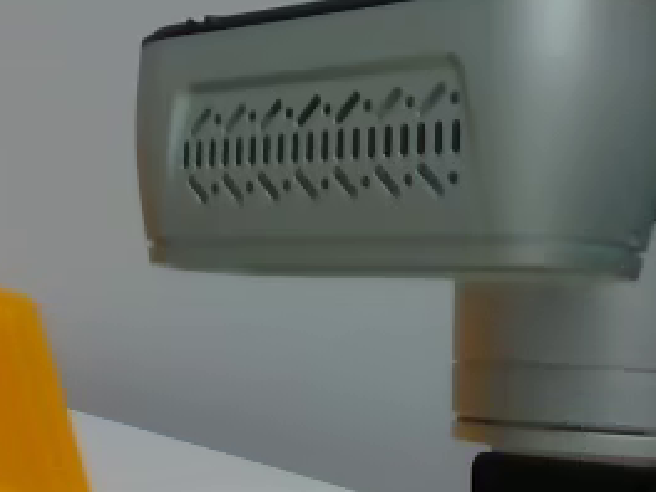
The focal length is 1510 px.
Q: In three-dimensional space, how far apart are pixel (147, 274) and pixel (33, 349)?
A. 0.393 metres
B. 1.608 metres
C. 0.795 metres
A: A.
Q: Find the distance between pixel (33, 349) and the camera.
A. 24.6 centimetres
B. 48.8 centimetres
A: B.
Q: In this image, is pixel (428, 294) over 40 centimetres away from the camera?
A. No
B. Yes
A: B.
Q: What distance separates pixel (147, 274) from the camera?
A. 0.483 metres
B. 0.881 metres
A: B.
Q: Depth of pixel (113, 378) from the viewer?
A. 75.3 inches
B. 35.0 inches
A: B.
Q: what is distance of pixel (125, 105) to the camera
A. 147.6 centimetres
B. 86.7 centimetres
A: B.
